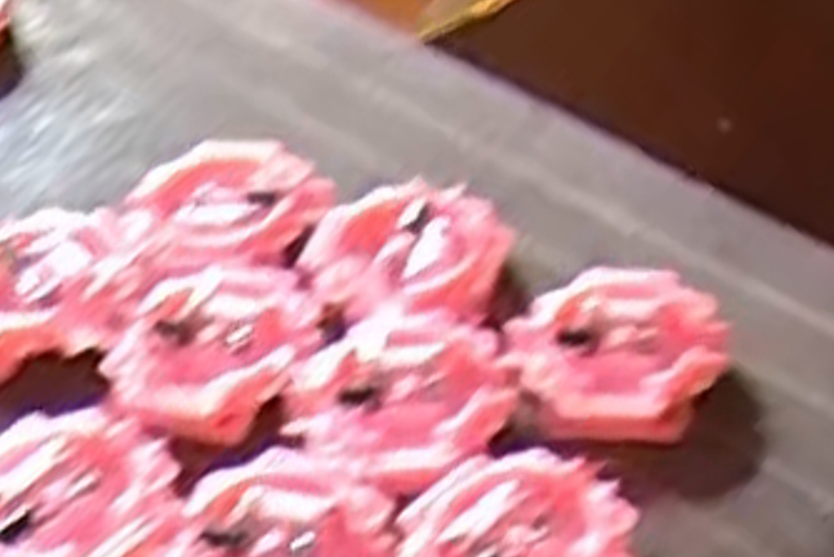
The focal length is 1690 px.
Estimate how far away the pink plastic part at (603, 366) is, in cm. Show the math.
Opposite edges: (504, 355), (730, 355)
Actual size ≈ 5.9 cm
Apparent size = 730 − 504 = 226 px
Depth = focal length × actual size ÷ apparent size = 1690 × 5.9 ÷ 226 = 44.1 cm
